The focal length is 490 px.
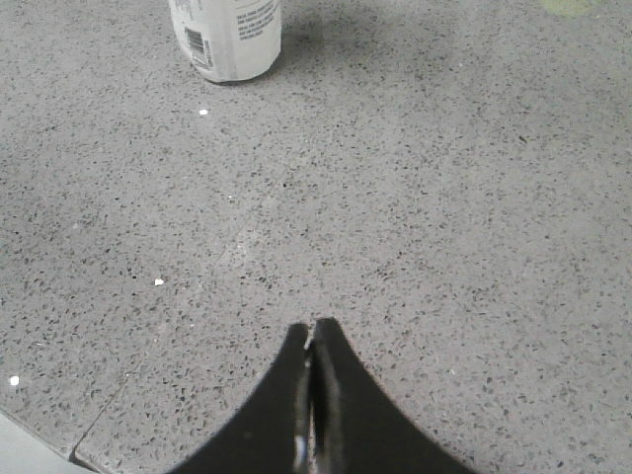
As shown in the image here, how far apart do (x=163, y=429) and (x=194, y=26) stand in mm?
231

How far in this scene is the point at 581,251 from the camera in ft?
0.854

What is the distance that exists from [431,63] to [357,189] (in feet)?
0.426

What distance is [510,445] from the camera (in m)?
0.208

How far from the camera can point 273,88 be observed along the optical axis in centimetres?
34.8

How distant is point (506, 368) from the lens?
0.742ft

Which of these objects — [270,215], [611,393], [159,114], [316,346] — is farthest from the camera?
[159,114]

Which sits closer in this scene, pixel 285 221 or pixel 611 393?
pixel 611 393

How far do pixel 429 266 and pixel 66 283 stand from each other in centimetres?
19.4

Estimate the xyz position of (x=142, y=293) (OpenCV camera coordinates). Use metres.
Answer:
(-0.090, 0.036, 0.258)

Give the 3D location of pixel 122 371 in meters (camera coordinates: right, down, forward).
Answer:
(-0.091, 0.070, 0.234)

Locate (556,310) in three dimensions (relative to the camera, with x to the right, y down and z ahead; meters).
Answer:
(0.120, 0.042, 0.242)

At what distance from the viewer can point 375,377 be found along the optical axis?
0.743 feet

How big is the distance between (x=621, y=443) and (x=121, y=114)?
340 mm

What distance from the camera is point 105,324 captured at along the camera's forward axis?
0.249 metres

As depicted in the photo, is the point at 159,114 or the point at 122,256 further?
the point at 159,114

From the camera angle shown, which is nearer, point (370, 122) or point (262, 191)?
point (262, 191)

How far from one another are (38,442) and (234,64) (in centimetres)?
24.4

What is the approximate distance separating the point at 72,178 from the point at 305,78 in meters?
0.171

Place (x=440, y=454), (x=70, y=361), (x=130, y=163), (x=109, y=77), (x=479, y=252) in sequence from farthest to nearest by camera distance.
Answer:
(x=109, y=77), (x=130, y=163), (x=479, y=252), (x=70, y=361), (x=440, y=454)

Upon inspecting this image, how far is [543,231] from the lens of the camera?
26.8 centimetres

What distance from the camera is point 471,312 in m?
0.243

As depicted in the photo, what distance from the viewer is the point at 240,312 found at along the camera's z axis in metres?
0.249
